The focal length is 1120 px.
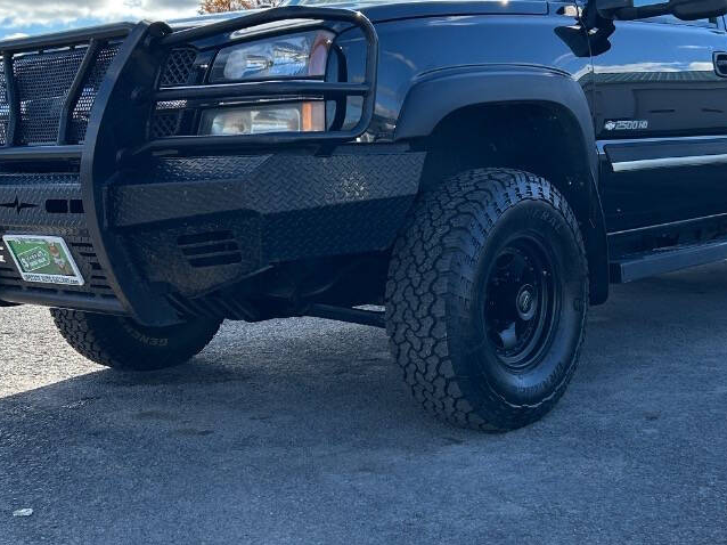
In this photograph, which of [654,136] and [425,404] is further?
[654,136]

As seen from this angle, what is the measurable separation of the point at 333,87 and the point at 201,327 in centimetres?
207

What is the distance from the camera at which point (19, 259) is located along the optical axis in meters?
3.86

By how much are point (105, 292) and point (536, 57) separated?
5.61 feet

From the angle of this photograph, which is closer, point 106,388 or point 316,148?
point 316,148

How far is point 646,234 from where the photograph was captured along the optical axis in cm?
495

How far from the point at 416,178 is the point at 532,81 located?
653 millimetres

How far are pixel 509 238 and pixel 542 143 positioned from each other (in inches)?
24.5

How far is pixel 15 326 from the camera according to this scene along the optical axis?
6.69 metres

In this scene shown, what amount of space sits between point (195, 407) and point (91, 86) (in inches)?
56.2

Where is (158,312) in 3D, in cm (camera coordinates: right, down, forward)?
(-65, 13, 361)

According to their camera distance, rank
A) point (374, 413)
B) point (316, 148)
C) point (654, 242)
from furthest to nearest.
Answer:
point (654, 242)
point (374, 413)
point (316, 148)

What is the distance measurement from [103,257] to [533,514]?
1.49 metres

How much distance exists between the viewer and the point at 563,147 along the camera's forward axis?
4295 mm

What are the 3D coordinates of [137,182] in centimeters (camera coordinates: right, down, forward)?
(-68, -27, 339)

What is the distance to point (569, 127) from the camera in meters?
4.20

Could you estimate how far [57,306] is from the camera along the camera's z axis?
13.1 feet

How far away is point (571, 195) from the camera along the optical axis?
14.6ft

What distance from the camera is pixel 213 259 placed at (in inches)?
135

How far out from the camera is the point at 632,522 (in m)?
3.07

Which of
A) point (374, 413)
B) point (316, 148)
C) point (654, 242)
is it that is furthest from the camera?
point (654, 242)

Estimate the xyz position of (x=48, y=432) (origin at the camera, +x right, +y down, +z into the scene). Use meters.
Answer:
(-1.14, 0.58, 4.14)

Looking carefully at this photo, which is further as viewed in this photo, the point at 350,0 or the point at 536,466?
the point at 350,0
